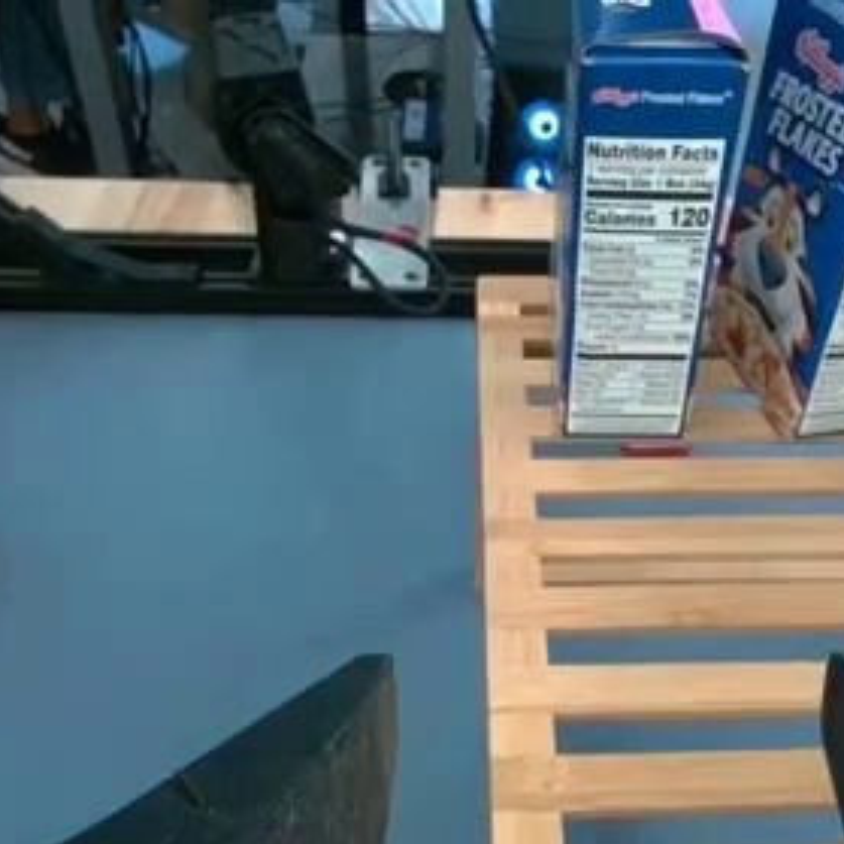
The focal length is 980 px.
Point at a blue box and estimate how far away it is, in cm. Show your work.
Location: (657, 74)
Edges: (560, 210), (714, 223)
Size in pixels = √((714 − 560)² + (223 − 210)²) = 155 px
Physical size ≈ 4.1 cm
Depth = focal length × physical size / size in pixels = 980 × 4.1 / 155 = 25.9 cm
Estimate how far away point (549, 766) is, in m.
0.236
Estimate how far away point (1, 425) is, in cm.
56.2
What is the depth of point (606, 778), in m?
0.235
